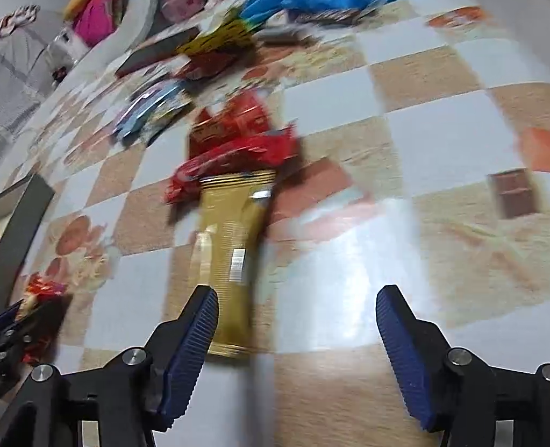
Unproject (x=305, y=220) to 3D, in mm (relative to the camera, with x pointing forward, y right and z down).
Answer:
(161, 15, -2)

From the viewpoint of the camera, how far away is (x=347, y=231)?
0.147 meters

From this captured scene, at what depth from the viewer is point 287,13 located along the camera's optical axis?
1.021 feet

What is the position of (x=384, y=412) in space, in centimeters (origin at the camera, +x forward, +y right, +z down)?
(9.9, 3.7, 6.8)

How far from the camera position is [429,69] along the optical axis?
185 mm

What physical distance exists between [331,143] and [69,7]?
2318mm

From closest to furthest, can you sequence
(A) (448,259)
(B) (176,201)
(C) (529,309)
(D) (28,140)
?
(C) (529,309) < (A) (448,259) < (B) (176,201) < (D) (28,140)

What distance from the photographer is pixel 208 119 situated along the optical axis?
0.217m

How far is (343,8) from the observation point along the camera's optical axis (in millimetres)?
266

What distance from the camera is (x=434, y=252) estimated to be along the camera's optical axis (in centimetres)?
12.4

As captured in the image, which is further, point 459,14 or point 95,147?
point 95,147

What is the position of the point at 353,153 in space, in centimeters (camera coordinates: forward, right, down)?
(17.1, 4.2, -3.7)

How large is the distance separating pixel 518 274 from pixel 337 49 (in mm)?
220

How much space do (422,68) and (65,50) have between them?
2.017 m

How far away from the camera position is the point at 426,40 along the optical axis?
0.671ft

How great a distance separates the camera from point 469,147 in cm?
14.2

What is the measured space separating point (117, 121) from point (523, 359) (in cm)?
37.5

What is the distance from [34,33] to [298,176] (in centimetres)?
242.6

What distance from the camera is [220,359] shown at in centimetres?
13.8

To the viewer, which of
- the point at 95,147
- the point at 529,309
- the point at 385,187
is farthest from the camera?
the point at 95,147

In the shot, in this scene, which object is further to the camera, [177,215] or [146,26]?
[146,26]

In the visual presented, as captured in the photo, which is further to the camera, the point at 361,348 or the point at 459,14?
the point at 459,14

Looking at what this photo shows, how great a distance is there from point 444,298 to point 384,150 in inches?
3.34
